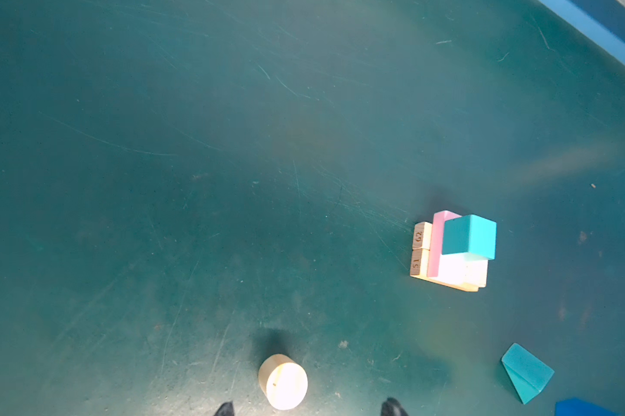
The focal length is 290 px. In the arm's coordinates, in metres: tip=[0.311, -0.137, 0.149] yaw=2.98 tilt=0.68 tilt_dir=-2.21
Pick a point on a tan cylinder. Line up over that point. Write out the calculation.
Tan cylinder: at (283, 378)
Where the gripper would land: (241, 338)
Gap right in the image ≈ 0.025 m
Gap up in the image ≈ -0.022 m
Image right, in the arm's axes = (cos(yaw), sin(yaw)) = (cos(2.98), sin(2.98)) = (-0.987, 0.161)
Image up, in the arm's axes = (-sin(yaw), cos(yaw)) = (-0.161, -0.987)
Move = gap right × image right + gap up × image up = 0.025 × (-0.987, 0.161) + (-0.022) × (-0.161, -0.987) = (-0.021, 0.026) m
Target = tip + move = (0.311, -0.137) + (-0.021, 0.026) = (0.290, -0.111) m
Distance to move = √((-0.021)² + 0.026²) = 0.033 m
Already lined up (within 0.02 m)? 0.033 ≥ 0.02, so no
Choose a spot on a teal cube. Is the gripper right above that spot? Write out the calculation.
Teal cube: at (470, 232)
Where the gripper would land: (241, 338)
Gap right in the image ≈ 0.176 m
Gap up in the image ≈ 0.077 m
Image right, in the arm's axes = (cos(yaw), sin(yaw)) = (cos(2.98), sin(2.98)) = (-0.987, 0.161)
Image up, in the arm's axes = (-sin(yaw), cos(yaw)) = (-0.161, -0.987)
Move = gap right × image right + gap up × image up = 0.176 × (-0.987, 0.161) + 0.077 × (-0.161, -0.987) = (-0.186, -0.048) m
Target = tip + move = (0.311, -0.137) + (-0.186, -0.048) = (0.125, -0.185) m
Distance to move = √((-0.186)² + (-0.048)²) = 0.192 m
Lined up (within 0.02 m)? 0.192 ≥ 0.02, so no
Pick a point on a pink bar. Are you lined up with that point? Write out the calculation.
Pink bar: at (435, 248)
Where the gripper would land: (241, 338)
Gap right in the image ≈ 0.171 m
Gap up in the image ≈ 0.068 m
Image right, in the arm's axes = (cos(yaw), sin(yaw)) = (cos(2.98), sin(2.98)) = (-0.987, 0.161)
Image up, in the arm's axes = (-sin(yaw), cos(yaw)) = (-0.161, -0.987)
Move = gap right × image right + gap up × image up = 0.171 × (-0.987, 0.161) + 0.068 × (-0.161, -0.987) = (-0.180, -0.040) m
Target = tip + move = (0.311, -0.137) + (-0.180, -0.040) = (0.131, -0.177) m
Distance to move = √((-0.180)² + (-0.040)²) = 0.184 m
Lined up (within 0.02 m)? 0.184 ≥ 0.02, so no
